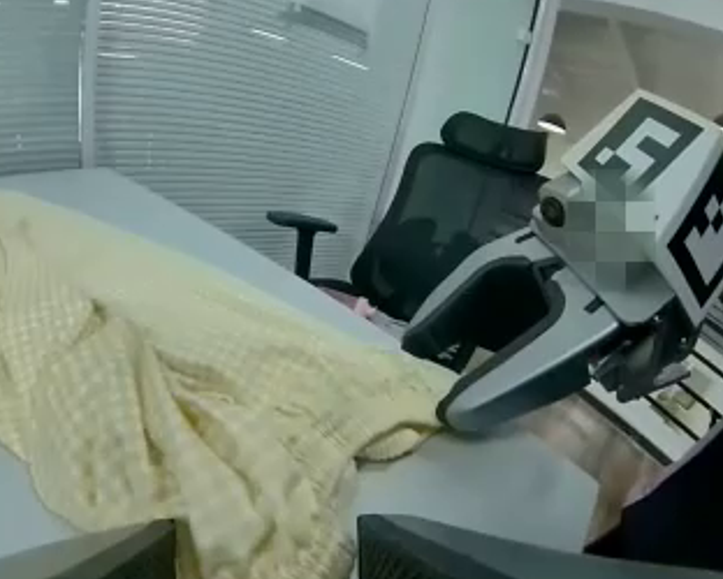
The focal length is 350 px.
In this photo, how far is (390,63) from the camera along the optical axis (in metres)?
1.22

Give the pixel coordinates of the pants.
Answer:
(147, 376)

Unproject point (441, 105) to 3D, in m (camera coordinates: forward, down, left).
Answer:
(1.536, -0.805, -0.370)

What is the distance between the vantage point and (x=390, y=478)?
164mm

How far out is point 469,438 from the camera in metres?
0.21

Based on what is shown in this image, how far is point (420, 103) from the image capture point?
143.5cm

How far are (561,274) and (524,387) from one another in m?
0.07

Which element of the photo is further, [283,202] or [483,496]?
[283,202]

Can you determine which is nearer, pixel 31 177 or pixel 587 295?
pixel 587 295

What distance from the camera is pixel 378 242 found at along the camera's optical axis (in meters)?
1.21

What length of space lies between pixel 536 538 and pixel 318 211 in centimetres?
123.6

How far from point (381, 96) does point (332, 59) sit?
255 mm

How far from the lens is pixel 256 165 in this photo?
1038 mm

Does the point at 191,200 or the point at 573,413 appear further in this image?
the point at 573,413

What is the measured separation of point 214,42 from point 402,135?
0.81 meters

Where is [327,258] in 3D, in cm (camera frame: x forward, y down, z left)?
(144.0, -12.9, 13.3)

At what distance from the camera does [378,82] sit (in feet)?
4.02

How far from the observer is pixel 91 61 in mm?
594
